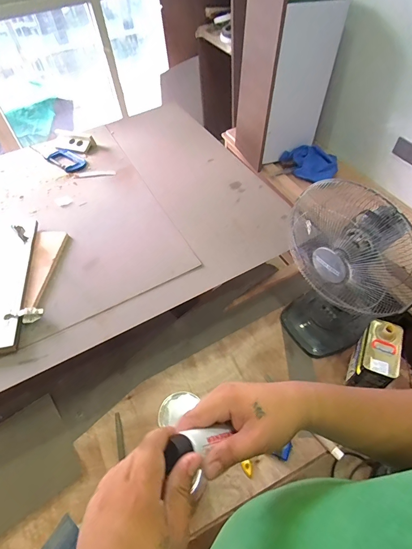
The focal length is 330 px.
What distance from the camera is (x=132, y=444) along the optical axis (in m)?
1.033

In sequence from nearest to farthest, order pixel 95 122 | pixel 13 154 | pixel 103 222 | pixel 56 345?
1. pixel 56 345
2. pixel 103 222
3. pixel 13 154
4. pixel 95 122

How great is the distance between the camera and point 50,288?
1099 millimetres

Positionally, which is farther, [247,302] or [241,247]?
[247,302]

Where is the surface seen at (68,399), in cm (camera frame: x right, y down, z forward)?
(-46.3, 42.1, 111.7)

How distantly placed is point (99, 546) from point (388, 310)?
0.835m

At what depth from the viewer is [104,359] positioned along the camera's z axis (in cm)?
118.0

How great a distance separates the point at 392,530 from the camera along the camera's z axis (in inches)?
8.47

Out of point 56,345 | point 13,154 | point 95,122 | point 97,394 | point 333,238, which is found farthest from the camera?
point 95,122

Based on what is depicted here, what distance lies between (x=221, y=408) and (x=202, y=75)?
222.0cm

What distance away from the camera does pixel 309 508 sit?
29.7 cm

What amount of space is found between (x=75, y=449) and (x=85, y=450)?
0.033m

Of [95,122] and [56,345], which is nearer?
[56,345]

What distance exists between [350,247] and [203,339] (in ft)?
2.007

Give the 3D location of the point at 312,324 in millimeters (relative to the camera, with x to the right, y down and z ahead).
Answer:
(369, 173, 1149)

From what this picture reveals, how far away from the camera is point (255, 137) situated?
64.01 inches

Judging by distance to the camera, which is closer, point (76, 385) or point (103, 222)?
point (76, 385)

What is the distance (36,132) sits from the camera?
2.339 meters

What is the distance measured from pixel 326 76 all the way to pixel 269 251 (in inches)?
38.33

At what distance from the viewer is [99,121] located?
2.209 meters

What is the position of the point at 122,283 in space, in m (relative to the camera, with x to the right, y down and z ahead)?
(-0.282, 0.029, 1.115)

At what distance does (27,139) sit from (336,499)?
270.2cm

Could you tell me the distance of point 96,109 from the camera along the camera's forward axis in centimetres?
226.5
